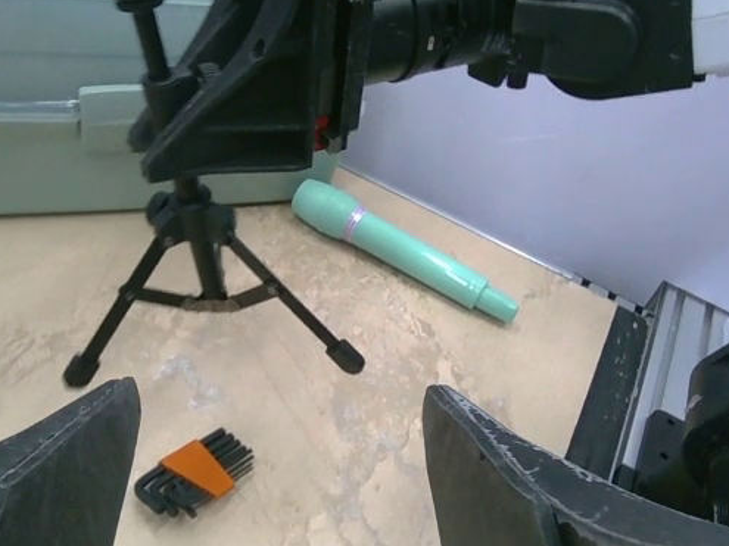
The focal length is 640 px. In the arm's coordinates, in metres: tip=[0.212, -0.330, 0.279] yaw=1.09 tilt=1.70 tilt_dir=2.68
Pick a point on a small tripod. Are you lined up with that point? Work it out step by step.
Small tripod: at (192, 221)
Spot straight below the gripper: below the image
Gap right in the image ~ -0.046 m
Gap up in the image ~ 0.203 m
Image right, in the arm's axes = (cos(yaw), sin(yaw)) = (cos(1.09), sin(1.09)) = (0.462, 0.887)
Image up, in the arm's axes = (-sin(yaw), cos(yaw)) = (-0.887, 0.462)
Move = gap right * image right + gap up * image up = -0.046 * (0.462, 0.887) + 0.203 * (-0.887, 0.462) = (-0.201, 0.053) m
New position = tip + move = (0.212, -0.330) + (-0.201, 0.053) = (0.011, -0.277) m
Distance to move = sqrt((-0.201)**2 + 0.053**2) = 0.208 m
Lined up (within 0.02 m)? 0.208 >= 0.02, so no
